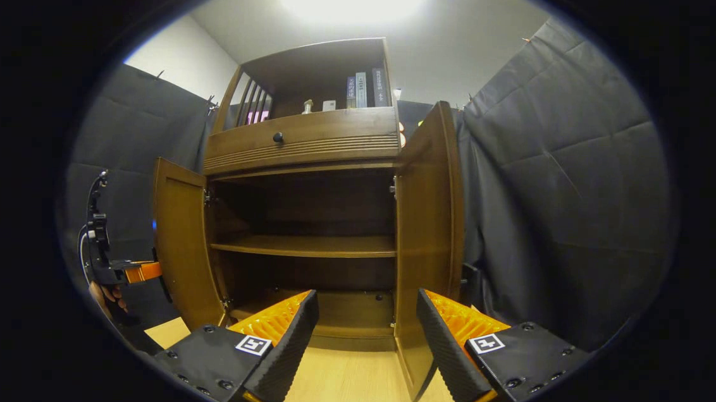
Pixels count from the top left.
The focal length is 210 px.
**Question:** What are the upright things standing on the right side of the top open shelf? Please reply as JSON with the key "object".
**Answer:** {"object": "books"}

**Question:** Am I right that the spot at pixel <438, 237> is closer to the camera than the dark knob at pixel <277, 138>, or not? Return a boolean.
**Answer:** True

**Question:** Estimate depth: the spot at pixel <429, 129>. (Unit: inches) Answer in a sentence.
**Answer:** Its depth is about 7.7 inches.

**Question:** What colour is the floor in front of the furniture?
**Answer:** Light yellowish tan

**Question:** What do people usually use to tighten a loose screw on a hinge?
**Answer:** A screwdriver

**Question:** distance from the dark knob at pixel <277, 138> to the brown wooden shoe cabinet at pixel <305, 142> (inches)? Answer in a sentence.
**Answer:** They're about 2.8 inches apart.

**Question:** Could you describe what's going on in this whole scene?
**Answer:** A wooden cabinet stands with both of its lower doors open, showing bare shelves inside, while a few books and small items sit in the open section at the top. Dark fabric hangs on both sides, and a gripper with orange and black fingers reaches in from the bottom of the view.

